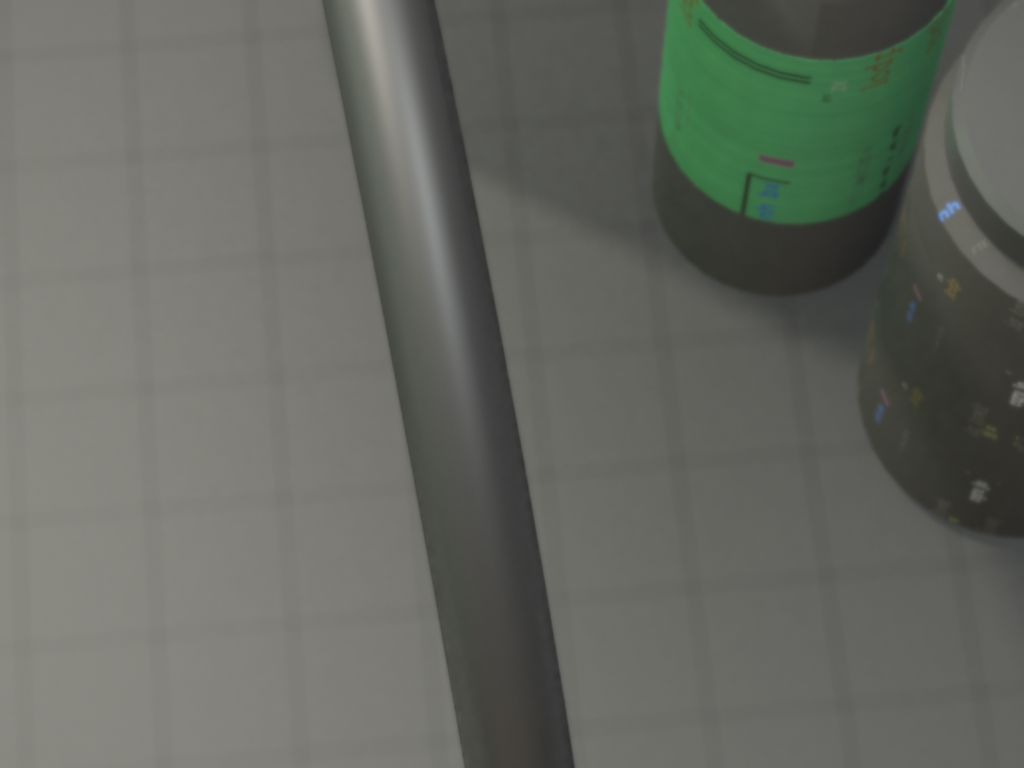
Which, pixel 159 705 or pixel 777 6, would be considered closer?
pixel 777 6

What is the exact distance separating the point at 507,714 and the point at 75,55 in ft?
1.251

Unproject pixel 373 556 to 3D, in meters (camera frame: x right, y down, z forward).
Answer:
(-0.032, 0.040, 0.665)

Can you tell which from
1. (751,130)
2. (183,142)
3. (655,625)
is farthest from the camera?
(183,142)

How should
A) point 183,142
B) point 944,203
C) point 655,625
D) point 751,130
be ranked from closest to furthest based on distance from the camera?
point 944,203, point 751,130, point 655,625, point 183,142

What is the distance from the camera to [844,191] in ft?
2.108

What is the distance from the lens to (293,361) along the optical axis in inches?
26.93

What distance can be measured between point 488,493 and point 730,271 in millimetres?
326

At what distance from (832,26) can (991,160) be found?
4.9 centimetres

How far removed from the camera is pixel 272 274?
69.3cm

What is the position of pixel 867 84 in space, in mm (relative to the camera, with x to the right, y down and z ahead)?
(73, -62, 597)

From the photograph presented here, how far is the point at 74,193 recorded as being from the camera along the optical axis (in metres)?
0.701

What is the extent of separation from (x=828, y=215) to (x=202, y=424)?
0.154 meters

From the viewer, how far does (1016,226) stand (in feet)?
1.767

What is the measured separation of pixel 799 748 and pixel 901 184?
0.132 meters

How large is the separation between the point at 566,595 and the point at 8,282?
0.506ft

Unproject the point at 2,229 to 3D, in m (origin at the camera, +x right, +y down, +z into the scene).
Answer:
(-0.123, -0.037, 0.697)

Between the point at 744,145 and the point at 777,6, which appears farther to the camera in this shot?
the point at 744,145

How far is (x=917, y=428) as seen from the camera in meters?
0.634

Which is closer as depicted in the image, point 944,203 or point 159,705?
point 944,203

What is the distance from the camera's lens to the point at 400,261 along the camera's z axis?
0.365 metres

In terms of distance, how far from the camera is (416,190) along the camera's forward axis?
364 millimetres

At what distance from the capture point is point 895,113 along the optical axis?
0.618m
